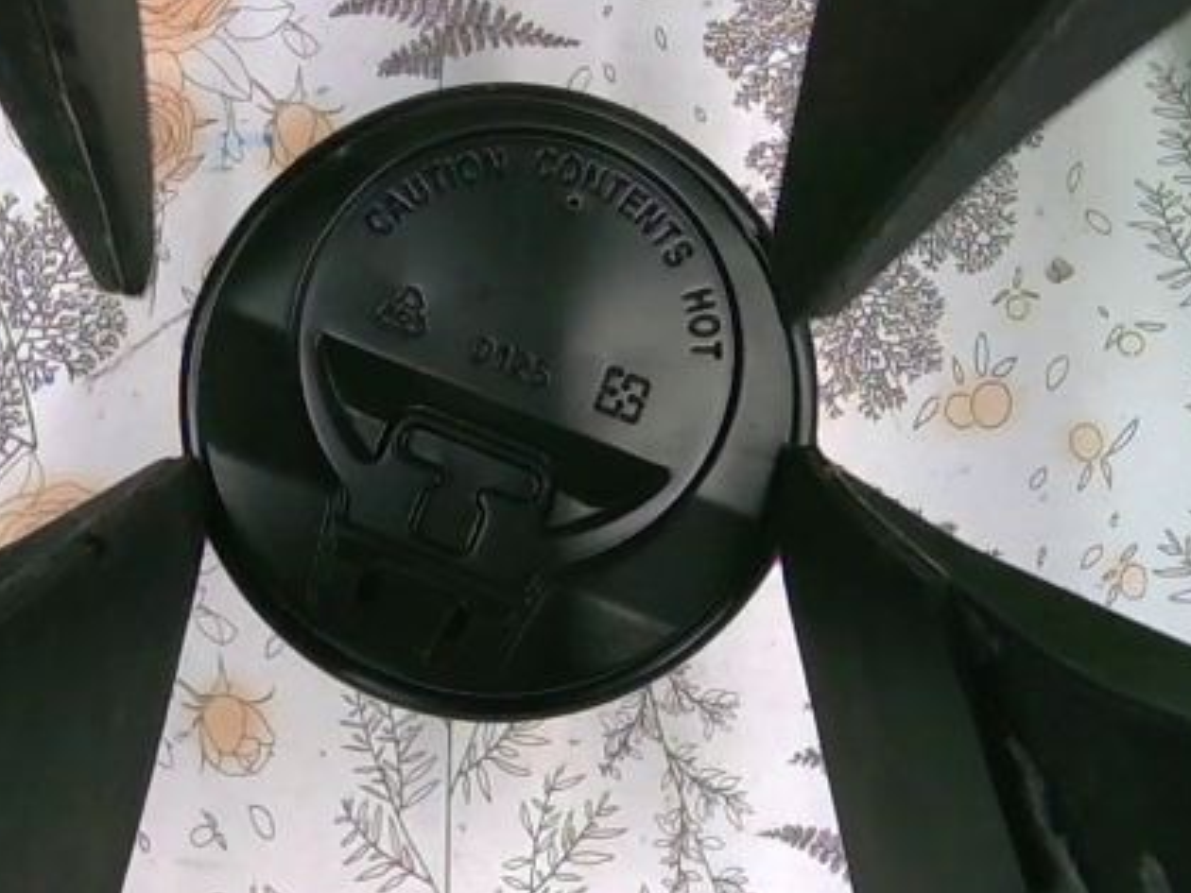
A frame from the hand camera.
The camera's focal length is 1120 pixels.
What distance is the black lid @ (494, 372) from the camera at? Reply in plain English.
From where the picture was taken, the black lid @ (494, 372) is about 14.4 centimetres away.

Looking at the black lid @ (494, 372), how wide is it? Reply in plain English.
The true width of the black lid @ (494, 372) is 7.7 centimetres.

